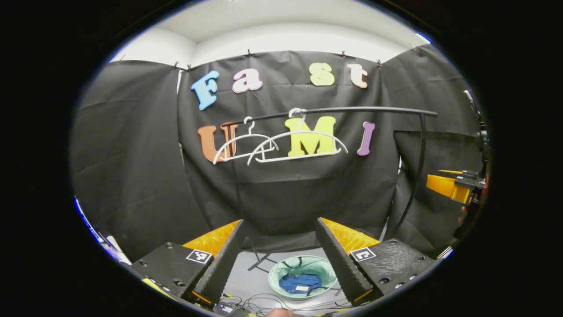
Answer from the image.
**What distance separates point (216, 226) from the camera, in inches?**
38.0

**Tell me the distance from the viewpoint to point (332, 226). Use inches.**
4.7

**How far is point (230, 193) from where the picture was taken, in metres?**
0.906

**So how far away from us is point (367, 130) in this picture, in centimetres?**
75.3

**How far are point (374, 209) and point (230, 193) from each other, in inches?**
43.5

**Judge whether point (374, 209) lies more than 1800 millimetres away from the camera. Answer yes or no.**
no

